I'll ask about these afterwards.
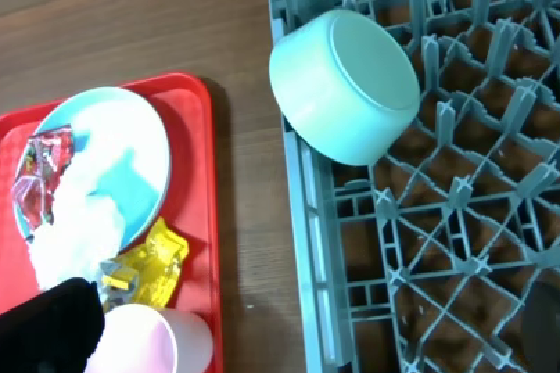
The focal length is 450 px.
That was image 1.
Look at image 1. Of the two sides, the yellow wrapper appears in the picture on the left.
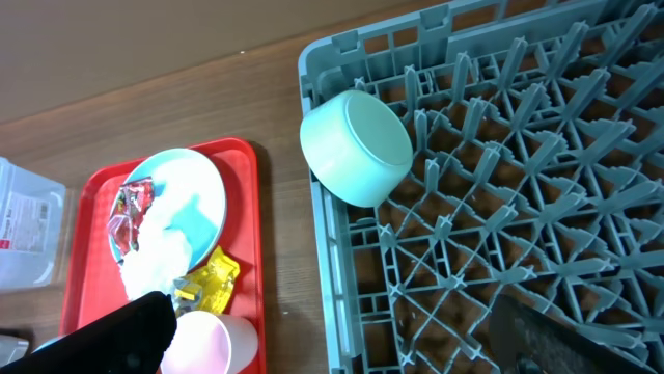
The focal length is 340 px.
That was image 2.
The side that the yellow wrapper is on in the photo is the left.
